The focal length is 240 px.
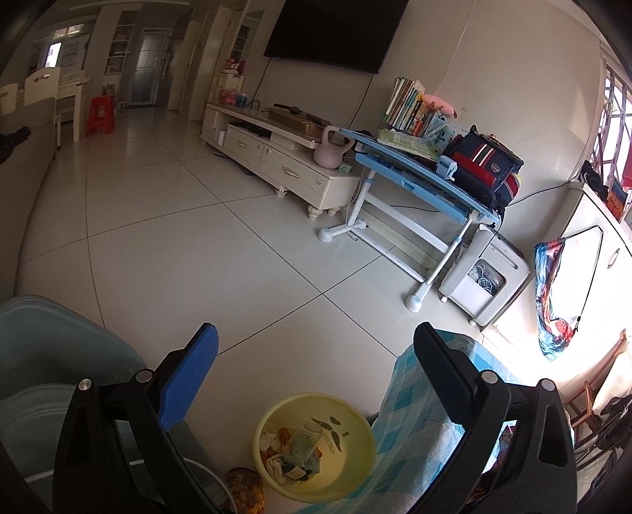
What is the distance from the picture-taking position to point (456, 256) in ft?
3.827

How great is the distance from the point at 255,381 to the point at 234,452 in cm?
22.3

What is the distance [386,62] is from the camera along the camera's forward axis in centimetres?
112.5

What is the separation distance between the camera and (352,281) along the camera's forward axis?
1.104 metres

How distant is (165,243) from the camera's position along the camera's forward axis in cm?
89.6

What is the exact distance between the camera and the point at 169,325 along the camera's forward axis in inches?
24.94

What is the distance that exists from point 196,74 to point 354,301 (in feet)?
11.916

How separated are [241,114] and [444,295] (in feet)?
6.042

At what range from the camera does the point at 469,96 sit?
3.028ft

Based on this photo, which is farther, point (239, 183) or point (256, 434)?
point (239, 183)

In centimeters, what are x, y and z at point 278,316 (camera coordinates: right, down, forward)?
(-12.3, 20.6, 81.8)

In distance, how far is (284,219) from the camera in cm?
134.2

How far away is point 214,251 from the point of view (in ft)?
3.161

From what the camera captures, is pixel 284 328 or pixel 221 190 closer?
pixel 284 328

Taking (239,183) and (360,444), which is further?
(239,183)

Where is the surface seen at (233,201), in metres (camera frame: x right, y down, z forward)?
(-0.467, -0.314, 1.328)

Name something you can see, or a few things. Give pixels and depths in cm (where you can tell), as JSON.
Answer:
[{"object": "blue desk", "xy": [427, 182]}, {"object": "TV cabinet", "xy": [284, 162], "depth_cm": 140.5}, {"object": "grey-blue chair", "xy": [47, 364]}, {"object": "white appliance", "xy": [486, 277], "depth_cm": 100.9}, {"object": "yellow basin", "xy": [316, 447], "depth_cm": 46.4}]

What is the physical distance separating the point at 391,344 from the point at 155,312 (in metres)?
0.853
